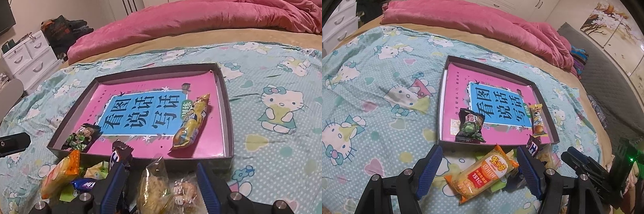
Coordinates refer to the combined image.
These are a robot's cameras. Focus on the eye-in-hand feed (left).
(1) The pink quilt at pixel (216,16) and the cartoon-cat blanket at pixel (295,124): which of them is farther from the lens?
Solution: Farther: the pink quilt
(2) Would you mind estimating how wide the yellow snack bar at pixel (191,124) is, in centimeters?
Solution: 2.6 centimeters
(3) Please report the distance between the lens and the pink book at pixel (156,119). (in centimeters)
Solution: Its depth is about 27.1 centimeters.
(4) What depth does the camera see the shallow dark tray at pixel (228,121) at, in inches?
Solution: It's roughly 8.2 inches from the lens.
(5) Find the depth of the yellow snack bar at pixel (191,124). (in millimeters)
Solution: The yellow snack bar at pixel (191,124) sits about 211 millimeters away.
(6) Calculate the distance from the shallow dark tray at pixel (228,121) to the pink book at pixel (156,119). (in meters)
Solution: roughly 0.119 meters
